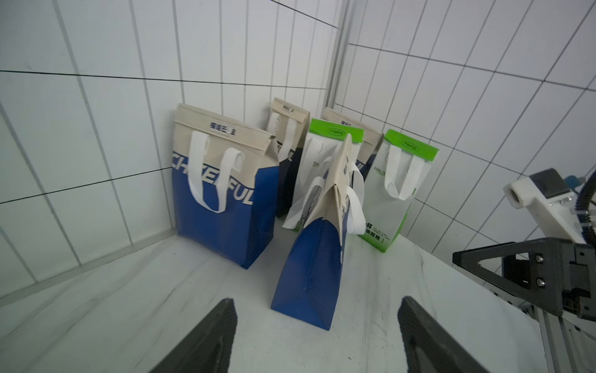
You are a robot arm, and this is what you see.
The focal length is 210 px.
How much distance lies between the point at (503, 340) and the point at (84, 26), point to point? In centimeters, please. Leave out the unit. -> 85.6
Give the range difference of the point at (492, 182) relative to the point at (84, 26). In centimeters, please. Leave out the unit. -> 21.8
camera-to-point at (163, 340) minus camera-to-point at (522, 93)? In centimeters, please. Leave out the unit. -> -12.9
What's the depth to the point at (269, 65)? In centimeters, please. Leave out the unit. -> 51.9
